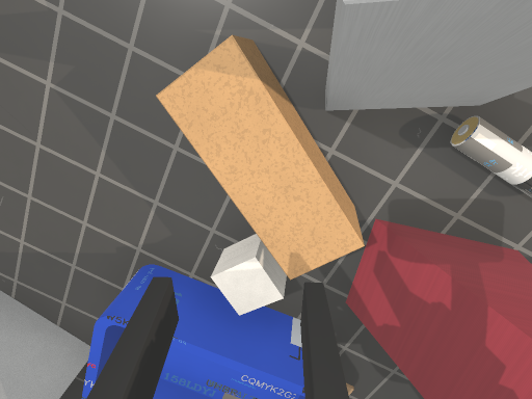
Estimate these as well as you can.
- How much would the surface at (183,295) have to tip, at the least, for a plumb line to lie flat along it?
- Around 0 deg.
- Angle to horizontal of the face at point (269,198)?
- Around 0 deg.
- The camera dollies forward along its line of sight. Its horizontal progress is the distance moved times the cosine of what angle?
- Around 65 deg.
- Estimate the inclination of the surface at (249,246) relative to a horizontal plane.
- Around 90 deg.
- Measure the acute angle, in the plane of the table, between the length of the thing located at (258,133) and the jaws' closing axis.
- Around 55 deg.
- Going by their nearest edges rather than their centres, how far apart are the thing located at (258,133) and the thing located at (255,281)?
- Around 1.9cm.
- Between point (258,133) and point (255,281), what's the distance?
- Around 10.9cm.
